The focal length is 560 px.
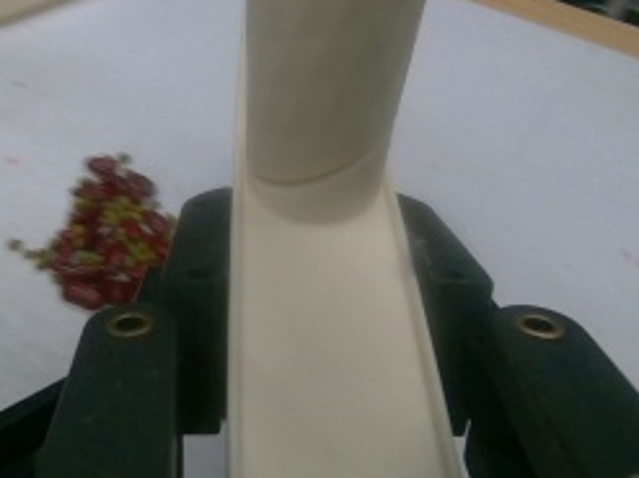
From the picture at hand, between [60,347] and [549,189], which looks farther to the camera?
[549,189]

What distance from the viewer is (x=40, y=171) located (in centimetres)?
23.9

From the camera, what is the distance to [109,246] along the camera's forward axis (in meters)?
0.214

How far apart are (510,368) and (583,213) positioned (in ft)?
0.741

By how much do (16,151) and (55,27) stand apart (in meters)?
0.119

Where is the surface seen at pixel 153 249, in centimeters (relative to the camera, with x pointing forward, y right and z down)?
(21.6, -6.5, 0.4)

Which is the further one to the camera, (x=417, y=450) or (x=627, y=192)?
(x=627, y=192)

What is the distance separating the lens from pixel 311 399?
0.075 meters

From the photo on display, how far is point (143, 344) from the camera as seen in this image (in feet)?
0.217

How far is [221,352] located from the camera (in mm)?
79

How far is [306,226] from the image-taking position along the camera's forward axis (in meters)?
0.094

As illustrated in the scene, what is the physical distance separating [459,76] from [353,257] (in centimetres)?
27.5

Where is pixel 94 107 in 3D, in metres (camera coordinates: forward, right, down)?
(0.274, -0.115, -0.067)

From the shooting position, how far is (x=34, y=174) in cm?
23.7

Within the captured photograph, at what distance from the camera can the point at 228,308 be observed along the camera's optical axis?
81 mm

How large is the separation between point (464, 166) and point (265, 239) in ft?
0.682

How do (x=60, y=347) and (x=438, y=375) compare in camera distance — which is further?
(x=60, y=347)

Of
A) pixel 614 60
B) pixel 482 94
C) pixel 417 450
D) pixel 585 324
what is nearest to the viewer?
pixel 417 450

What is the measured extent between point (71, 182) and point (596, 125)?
0.273 metres

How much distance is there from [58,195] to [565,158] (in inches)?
9.60

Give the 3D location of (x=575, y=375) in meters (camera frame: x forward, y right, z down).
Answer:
(0.066, 0.028, 0.015)

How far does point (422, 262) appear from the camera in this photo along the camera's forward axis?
0.090 meters

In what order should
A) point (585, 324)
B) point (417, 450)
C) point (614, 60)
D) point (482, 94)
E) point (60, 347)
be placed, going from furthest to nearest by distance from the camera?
point (614, 60), point (482, 94), point (585, 324), point (60, 347), point (417, 450)
